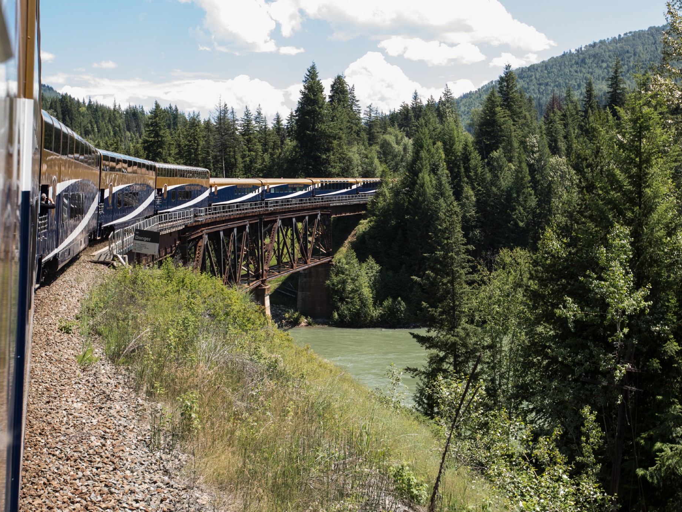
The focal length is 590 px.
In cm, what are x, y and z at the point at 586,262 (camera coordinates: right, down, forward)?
(762, 21, 1806)

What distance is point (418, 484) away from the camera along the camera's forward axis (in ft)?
24.7

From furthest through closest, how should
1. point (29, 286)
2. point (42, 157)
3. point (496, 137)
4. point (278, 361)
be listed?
point (496, 137) > point (278, 361) > point (42, 157) > point (29, 286)

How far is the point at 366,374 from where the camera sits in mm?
33202

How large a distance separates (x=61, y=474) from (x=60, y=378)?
264 cm

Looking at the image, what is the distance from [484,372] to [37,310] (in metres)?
18.9

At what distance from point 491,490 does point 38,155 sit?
836 centimetres

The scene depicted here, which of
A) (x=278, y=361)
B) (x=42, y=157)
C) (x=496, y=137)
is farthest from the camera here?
(x=496, y=137)

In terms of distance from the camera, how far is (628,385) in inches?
599

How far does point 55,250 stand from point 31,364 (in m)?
4.75

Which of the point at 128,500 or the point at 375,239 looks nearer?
the point at 128,500

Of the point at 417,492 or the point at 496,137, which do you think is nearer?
the point at 417,492

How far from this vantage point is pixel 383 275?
59.6 meters

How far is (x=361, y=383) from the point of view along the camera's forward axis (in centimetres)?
2488

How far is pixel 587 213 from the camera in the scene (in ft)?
64.8

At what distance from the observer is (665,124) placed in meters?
23.9

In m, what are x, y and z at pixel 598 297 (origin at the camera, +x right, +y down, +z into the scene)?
(6.98, 1.12, 15.79)

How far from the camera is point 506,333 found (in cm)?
2758

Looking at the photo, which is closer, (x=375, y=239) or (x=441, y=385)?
(x=441, y=385)

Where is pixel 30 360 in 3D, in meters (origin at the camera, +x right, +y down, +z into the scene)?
(-4.17, 1.40, 7.92)

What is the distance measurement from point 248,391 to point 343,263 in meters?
47.4

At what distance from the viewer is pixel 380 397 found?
51.2 feet

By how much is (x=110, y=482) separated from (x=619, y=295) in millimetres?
13152
